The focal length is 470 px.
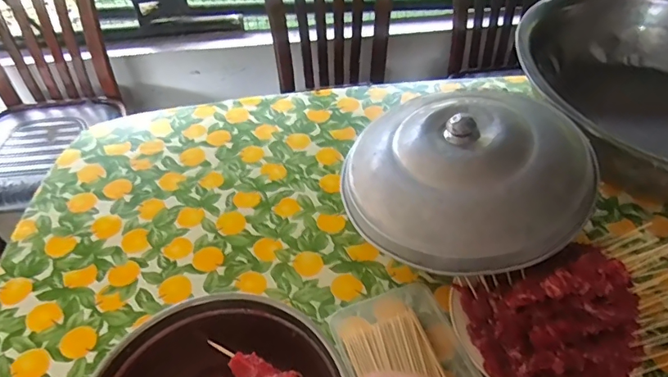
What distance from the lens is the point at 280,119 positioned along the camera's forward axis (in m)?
0.995

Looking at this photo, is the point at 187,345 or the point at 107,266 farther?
the point at 107,266

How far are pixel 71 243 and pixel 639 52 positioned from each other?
1.257 meters

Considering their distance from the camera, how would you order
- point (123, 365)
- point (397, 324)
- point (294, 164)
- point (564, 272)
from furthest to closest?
point (294, 164) → point (397, 324) → point (564, 272) → point (123, 365)

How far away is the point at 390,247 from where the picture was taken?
660 mm

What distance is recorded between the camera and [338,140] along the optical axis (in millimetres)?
939

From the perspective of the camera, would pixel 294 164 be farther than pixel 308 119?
No

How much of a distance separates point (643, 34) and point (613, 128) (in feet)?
0.808

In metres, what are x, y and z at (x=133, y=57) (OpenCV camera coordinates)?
(-0.639, -0.417, 1.506)

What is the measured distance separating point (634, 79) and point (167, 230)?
1114 millimetres

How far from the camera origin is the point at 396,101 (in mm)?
1035

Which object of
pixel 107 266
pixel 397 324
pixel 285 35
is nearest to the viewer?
pixel 397 324

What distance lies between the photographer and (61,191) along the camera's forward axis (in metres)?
0.845

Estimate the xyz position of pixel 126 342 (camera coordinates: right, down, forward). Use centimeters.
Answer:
(-22.6, 16.7, 51.4)

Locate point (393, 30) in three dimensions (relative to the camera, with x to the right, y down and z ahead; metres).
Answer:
(0.207, -0.550, 1.648)

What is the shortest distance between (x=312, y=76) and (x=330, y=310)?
1.003 m

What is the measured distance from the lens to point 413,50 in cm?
162.0

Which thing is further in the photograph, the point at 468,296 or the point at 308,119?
the point at 308,119

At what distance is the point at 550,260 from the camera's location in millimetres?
661

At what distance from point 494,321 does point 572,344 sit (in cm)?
9.6

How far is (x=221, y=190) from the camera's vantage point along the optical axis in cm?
85.3

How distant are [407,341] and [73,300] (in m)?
0.496

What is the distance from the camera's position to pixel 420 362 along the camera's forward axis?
640 millimetres
